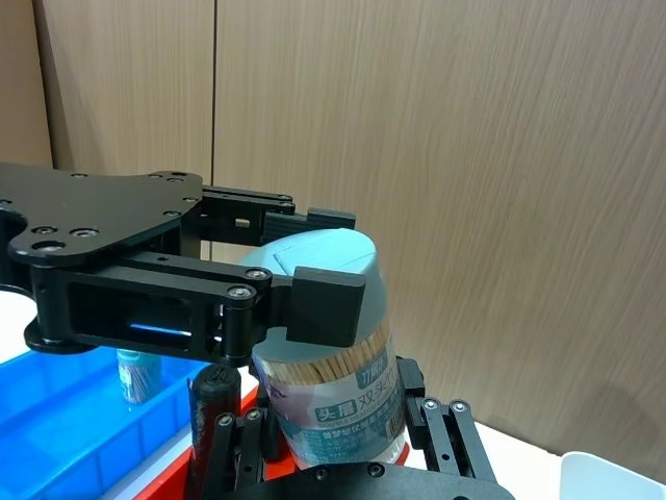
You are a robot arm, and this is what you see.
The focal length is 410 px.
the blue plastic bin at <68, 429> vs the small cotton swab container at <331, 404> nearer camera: small cotton swab container
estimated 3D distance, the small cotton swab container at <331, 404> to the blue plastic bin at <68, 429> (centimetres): 48.5
